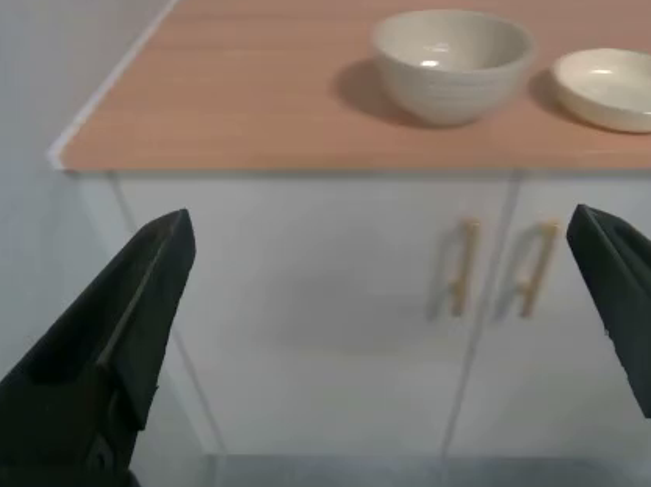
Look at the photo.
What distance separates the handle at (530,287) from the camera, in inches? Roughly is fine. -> 23
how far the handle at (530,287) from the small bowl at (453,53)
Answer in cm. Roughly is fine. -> 27
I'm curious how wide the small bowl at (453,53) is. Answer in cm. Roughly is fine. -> 12
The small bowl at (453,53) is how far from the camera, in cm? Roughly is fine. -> 52
